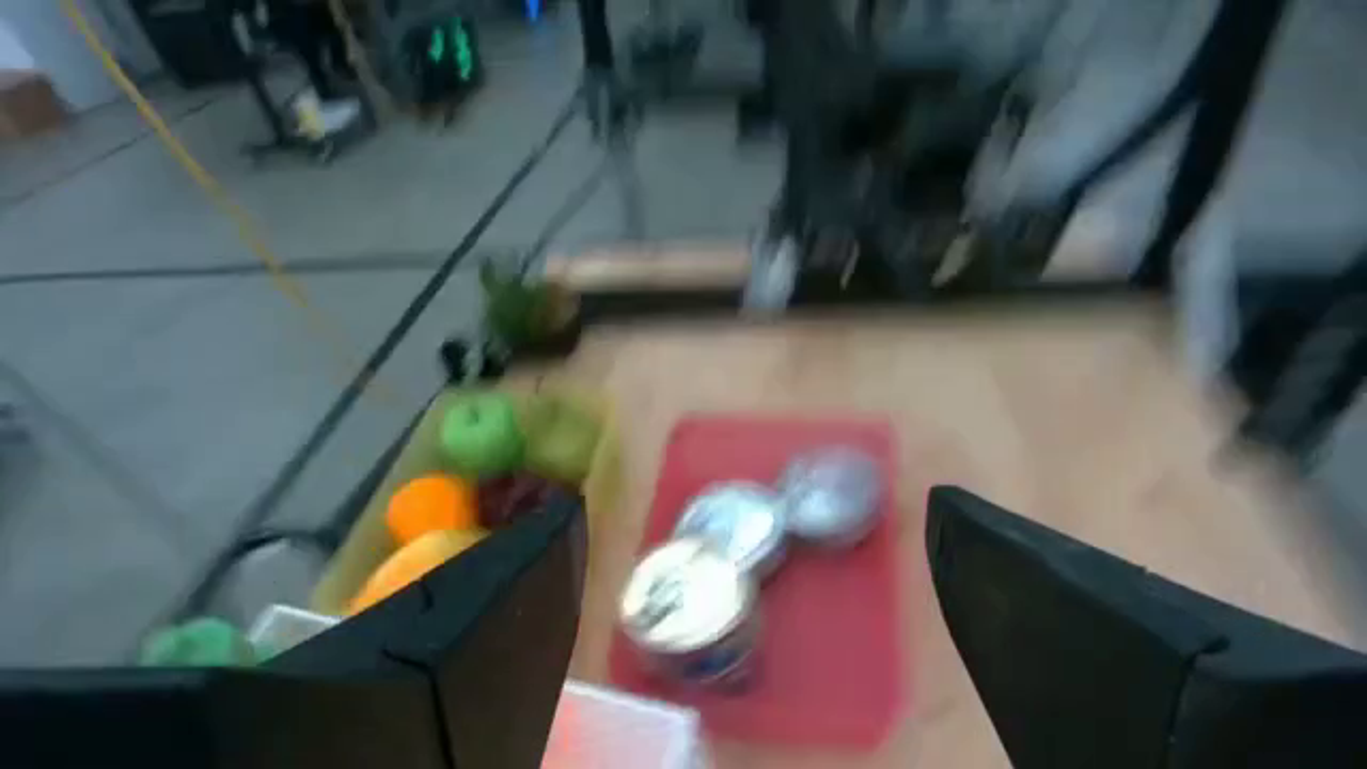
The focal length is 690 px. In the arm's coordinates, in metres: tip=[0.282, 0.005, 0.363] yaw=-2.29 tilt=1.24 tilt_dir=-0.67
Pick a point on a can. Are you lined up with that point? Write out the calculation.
Can: pixel (686, 607)
Spot straight below the gripper: below the image
Gap right in the image ≈ -0.055 m
Gap up in the image ≈ 0.171 m
Image right, in the arm's axes = (cos(yaw), sin(yaw)) = (cos(-2.29), sin(-2.29)) = (-0.659, -0.752)
Image up, in the arm's axes = (-sin(yaw), cos(yaw)) = (0.752, -0.659)
Move = gap right × image right + gap up × image up = -0.055 × (-0.659, -0.752) + 0.171 × (0.752, -0.659) = (0.165, -0.071) m
Goal = tip + move = (0.282, 0.005) + (0.165, -0.071) = (0.447, -0.066) m
Length of the move = √(0.165² + (-0.071)²) = 0.180 m
Lined up (within 0.02 m)? 0.180 ≥ 0.02, so no
